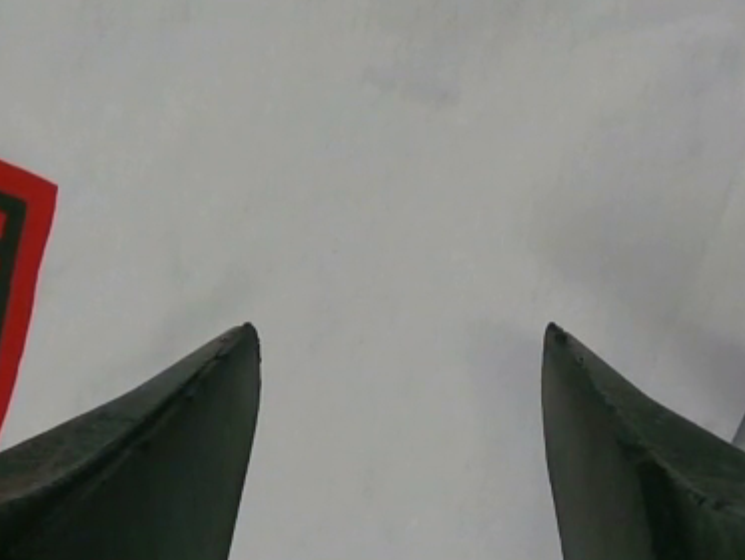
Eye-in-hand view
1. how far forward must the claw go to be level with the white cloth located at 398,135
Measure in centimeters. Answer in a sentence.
Measured along the approach axis, the fingertips are short of the white cloth located at 398,135 by 8 centimeters.
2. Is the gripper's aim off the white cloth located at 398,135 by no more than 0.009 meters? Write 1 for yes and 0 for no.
0
